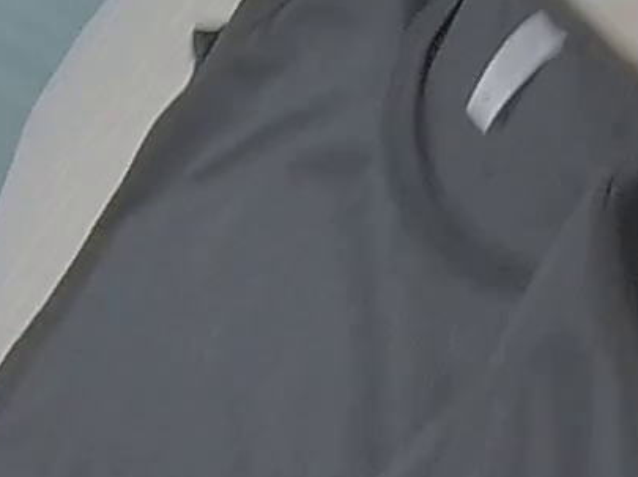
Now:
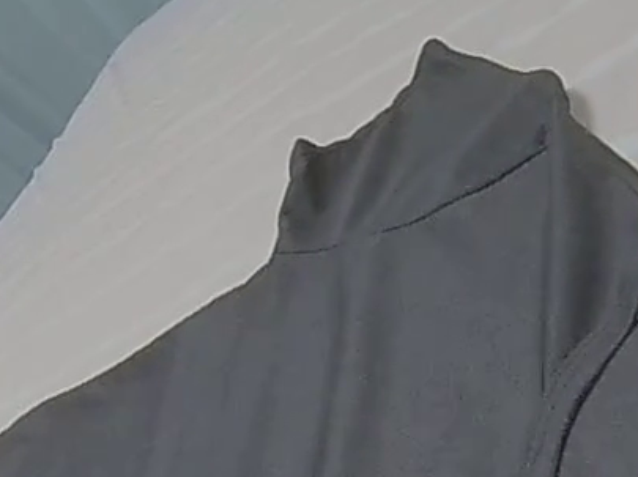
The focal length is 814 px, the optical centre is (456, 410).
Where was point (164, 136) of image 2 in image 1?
[68, 168]
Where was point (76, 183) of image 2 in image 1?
[6, 245]
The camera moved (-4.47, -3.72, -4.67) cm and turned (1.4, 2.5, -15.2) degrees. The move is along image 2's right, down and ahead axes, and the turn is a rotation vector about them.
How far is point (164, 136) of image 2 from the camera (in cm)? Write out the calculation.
In image 1: (68, 168)
Lens distortion: too large to triangulate
Depth ≈ 77.8 cm
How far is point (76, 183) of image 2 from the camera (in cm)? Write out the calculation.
In image 1: (6, 245)
Lens distortion: too large to triangulate
Depth ≈ 91.8 cm
